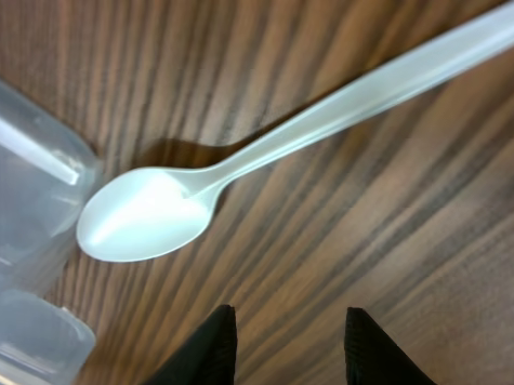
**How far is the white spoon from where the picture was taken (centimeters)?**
Approx. 12.5 centimetres.

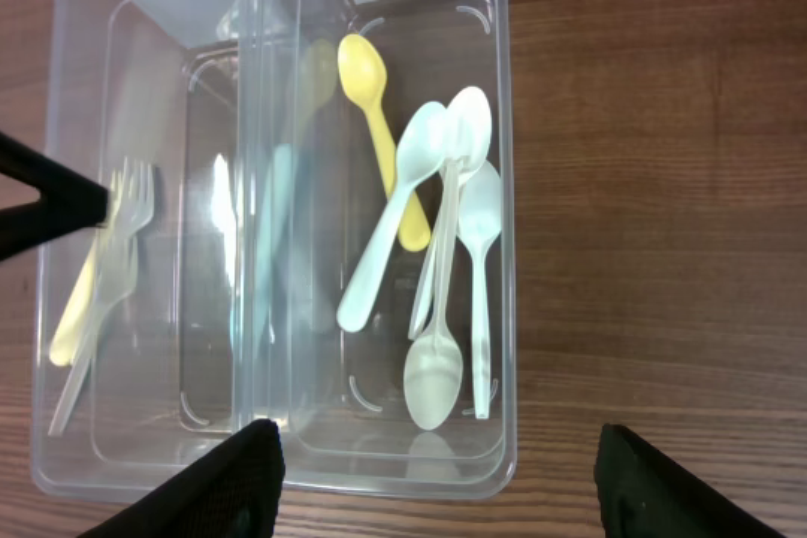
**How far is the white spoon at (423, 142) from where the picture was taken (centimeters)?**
Approx. 31.1 centimetres.

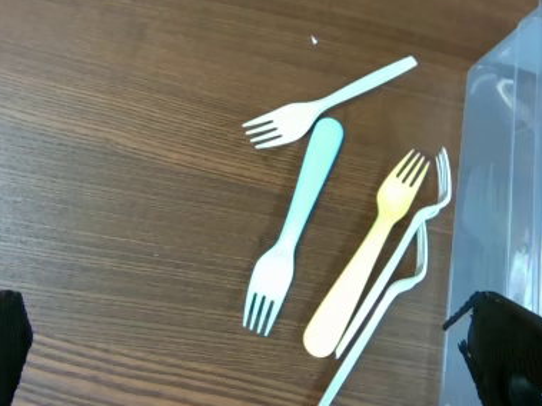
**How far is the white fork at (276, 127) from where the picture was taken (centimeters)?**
Approx. 33.7 centimetres.

